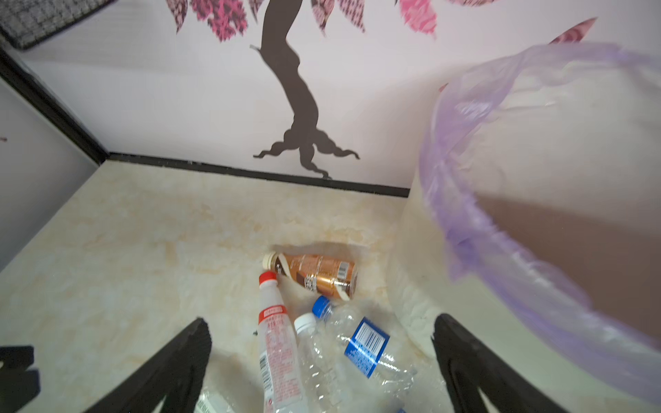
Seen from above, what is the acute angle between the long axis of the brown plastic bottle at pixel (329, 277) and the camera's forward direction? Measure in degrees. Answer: 72
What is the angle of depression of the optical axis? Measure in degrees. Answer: 56
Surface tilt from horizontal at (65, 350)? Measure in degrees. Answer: 0
